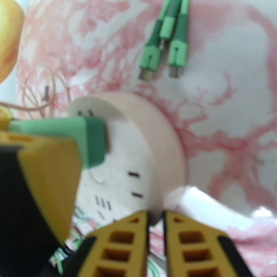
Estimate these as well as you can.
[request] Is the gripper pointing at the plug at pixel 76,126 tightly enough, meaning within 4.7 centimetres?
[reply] No.
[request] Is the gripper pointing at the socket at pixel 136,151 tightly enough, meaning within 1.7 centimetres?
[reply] No.
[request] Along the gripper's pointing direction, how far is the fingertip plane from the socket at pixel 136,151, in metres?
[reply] 0.015 metres.
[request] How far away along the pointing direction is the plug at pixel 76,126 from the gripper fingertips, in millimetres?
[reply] 11 millimetres.
